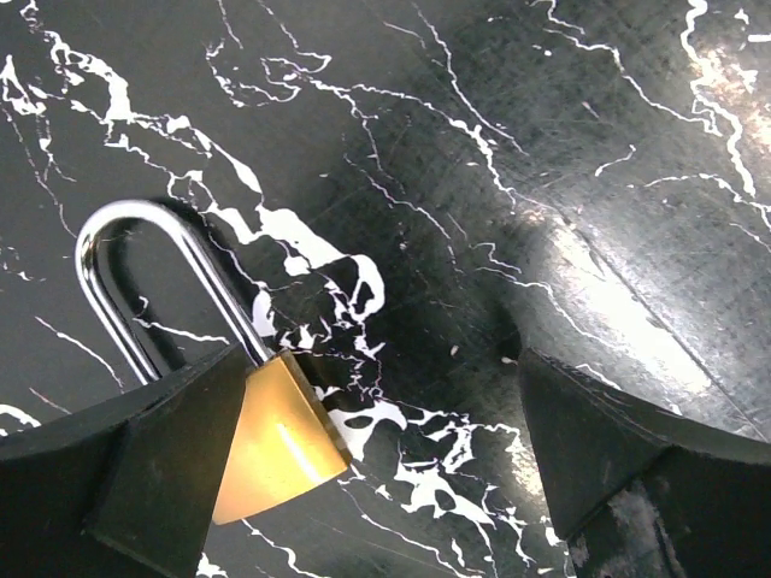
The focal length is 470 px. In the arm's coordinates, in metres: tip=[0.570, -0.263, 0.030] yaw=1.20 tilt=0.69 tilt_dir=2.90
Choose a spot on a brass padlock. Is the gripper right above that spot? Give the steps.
Brass padlock: at (287, 448)
Where the gripper would land: (385, 344)
Offset right in the picture ≈ -0.030 m
Offset up in the picture ≈ -0.032 m
Picture right, in the arm's axes = (cos(yaw), sin(yaw)) = (cos(1.20), sin(1.20)) = (0.362, 0.932)
Picture up, in the arm's axes = (-sin(yaw), cos(yaw)) = (-0.932, 0.362)
Move = offset right × picture right + offset up × picture up = -0.030 × (0.362, 0.932) + (-0.032) × (-0.932, 0.362) = (0.019, -0.040) m
New position = tip + move = (0.570, -0.263) + (0.019, -0.040) = (0.589, -0.303) m
Distance to move = √(0.019² + (-0.040)²) = 0.044 m
Lined up (within 0.02 m)? 0.044 ≥ 0.02, so no
